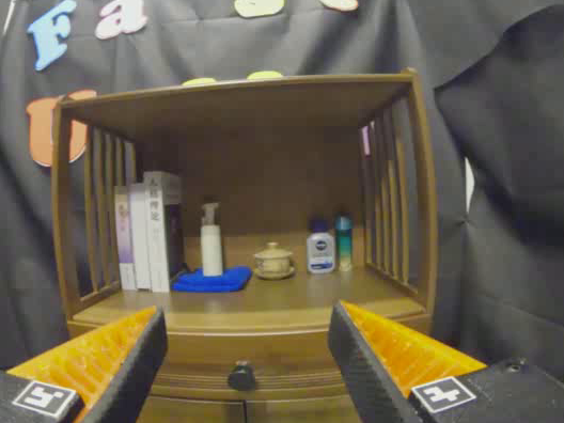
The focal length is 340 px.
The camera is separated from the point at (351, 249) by 801 mm.
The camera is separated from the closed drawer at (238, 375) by 417 mm.
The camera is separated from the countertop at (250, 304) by 571 mm.
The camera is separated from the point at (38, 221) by 993 mm.
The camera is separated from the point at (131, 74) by 1057 mm.
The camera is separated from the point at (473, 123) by 923 mm.
